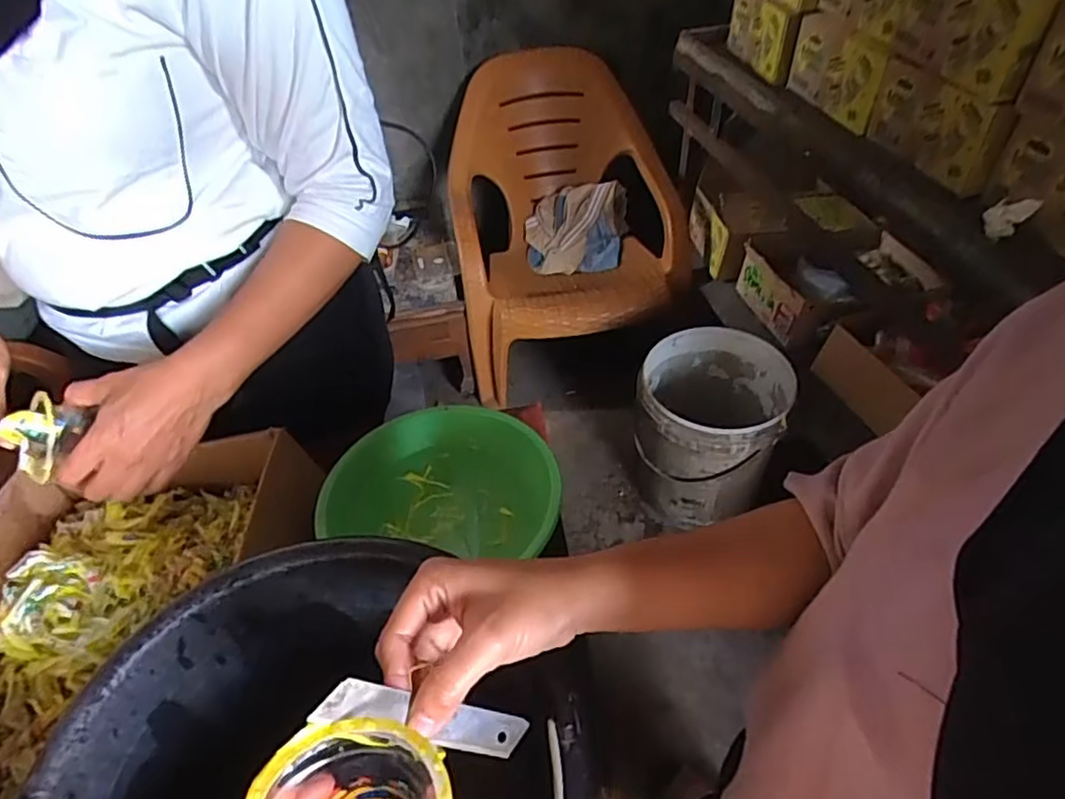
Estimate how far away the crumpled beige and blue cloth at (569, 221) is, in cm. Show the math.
Edge pixels: (524, 227), (627, 227)
Real size ≈ 28.5 cm
Size in the image = 627 - 524 = 103 px
Focal length ≈ 630 px
Depth = focal length × real size / size in the image = 630 × 28.5 / 103 = 174.3 cm
